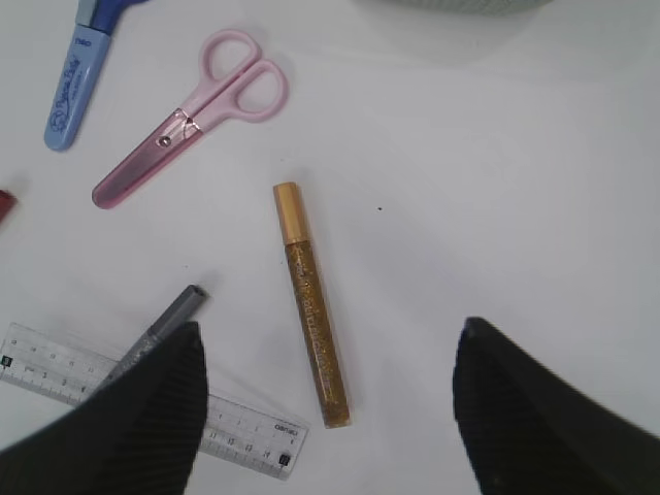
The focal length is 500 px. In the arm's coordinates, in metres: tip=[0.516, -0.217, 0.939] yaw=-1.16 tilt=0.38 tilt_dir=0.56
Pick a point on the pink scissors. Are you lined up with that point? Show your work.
Pink scissors: at (211, 103)
Going straight down, the gripper lands at: (337, 262)
Gap right in the image ≈ -0.068 m
Gap up in the image ≈ 0.085 m
Image right, in the arm's axes = (cos(yaw), sin(yaw)) = (cos(-1.16), sin(-1.16)) = (0.399, -0.917)
Image up, in the arm's axes = (-sin(yaw), cos(yaw)) = (0.917, 0.399)
Move = gap right × image right + gap up × image up = -0.068 × (0.399, -0.917) + 0.085 × (0.917, 0.399) = (0.051, 0.096) m
New position = tip + move = (0.516, -0.217) + (0.051, 0.096) = (0.567, -0.121) m
Distance to move = √(0.051² + 0.096²) = 0.109 m
Lined up (within 0.02 m)? 0.109 ≥ 0.02, so no
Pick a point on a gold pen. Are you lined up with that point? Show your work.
Gold pen: at (305, 281)
Going straight down, the gripper lands at: (337, 262)
Gap right in the image ≈ -0.016 m
Gap up in the image ≈ -0.008 m
Image right, in the arm's axes = (cos(yaw), sin(yaw)) = (cos(-1.16), sin(-1.16)) = (0.399, -0.917)
Image up, in the arm's axes = (-sin(yaw), cos(yaw)) = (0.917, 0.399)
Move = gap right × image right + gap up × image up = -0.016 × (0.399, -0.917) + (-0.008) × (0.917, 0.399) = (-0.014, 0.011) m
New position = tip + move = (0.516, -0.217) + (-0.014, 0.011) = (0.502, -0.206) m
Distance to move = √((-0.014)² + 0.011²) = 0.018 m
Lined up (within 0.02 m)? 0.018 < 0.02, so yes
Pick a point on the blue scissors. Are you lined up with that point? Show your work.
Blue scissors: at (97, 18)
Going straight down, the gripper lands at: (337, 262)
Gap right in the image ≈ -0.129 m
Gap up in the image ≈ 0.130 m
Image right, in the arm's axes = (cos(yaw), sin(yaw)) = (cos(-1.16), sin(-1.16)) = (0.399, -0.917)
Image up, in the arm's axes = (-sin(yaw), cos(yaw)) = (0.917, 0.399)
Move = gap right × image right + gap up × image up = -0.129 × (0.399, -0.917) + 0.130 × (0.917, 0.399) = (0.068, 0.170) m
New position = tip + move = (0.516, -0.217) + (0.068, 0.170) = (0.584, -0.047) m
Distance to move = √(0.068² + 0.170²) = 0.183 m
Lined up (within 0.02 m)? 0.183 ≥ 0.02, so no
